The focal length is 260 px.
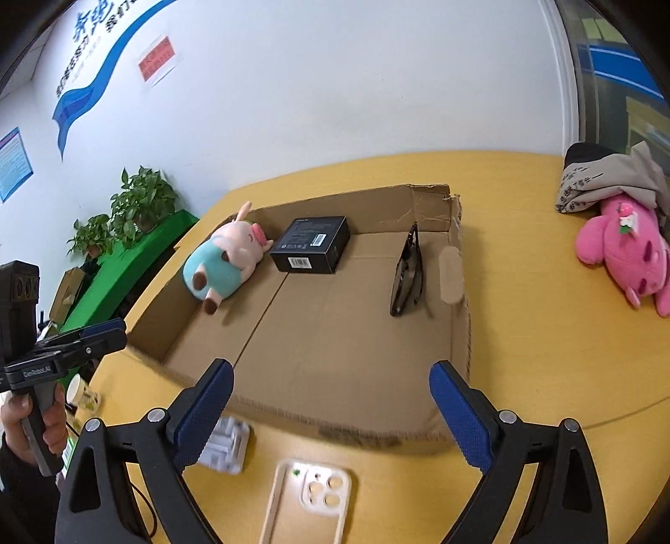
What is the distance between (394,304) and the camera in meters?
0.312

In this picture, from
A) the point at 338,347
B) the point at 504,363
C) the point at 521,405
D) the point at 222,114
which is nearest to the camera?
the point at 521,405

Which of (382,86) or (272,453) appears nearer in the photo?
(272,453)

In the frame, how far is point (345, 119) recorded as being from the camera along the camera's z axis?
2.259 ft

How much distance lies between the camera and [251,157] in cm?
88.8

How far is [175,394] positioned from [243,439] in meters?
0.172

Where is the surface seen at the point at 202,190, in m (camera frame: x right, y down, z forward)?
(-0.610, -0.476, 1.058)

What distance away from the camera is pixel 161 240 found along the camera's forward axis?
1070 mm

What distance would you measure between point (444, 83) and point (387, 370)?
2.408 ft

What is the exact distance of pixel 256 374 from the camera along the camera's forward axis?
31.1cm

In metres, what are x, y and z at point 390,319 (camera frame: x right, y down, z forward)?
(0.076, 0.037, 0.312)

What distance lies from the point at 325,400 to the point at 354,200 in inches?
12.58

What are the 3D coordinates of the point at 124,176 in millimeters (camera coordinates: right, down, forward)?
(-1083, -596, 931)

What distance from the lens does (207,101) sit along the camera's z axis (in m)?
0.712

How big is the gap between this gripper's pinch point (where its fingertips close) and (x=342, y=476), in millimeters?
159

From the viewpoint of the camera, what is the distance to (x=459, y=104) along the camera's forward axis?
0.517 meters

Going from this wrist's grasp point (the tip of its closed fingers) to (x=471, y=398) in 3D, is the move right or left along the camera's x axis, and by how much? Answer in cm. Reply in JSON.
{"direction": "right", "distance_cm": 5.1}

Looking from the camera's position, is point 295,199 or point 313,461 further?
point 295,199

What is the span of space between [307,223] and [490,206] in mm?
367

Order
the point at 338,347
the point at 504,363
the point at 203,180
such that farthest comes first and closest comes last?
the point at 203,180
the point at 338,347
the point at 504,363

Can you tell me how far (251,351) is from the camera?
1.115 feet

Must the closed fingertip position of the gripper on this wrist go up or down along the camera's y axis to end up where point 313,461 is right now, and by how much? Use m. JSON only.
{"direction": "down", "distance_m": 0.138}

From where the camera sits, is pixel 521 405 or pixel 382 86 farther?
pixel 382 86

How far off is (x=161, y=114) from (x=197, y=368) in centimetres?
113.9

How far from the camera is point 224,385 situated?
0.095 metres

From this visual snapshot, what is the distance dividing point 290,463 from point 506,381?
0.798ft

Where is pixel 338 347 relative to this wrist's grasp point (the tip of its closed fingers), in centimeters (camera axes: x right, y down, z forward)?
(1.0, 3.4, 17.7)
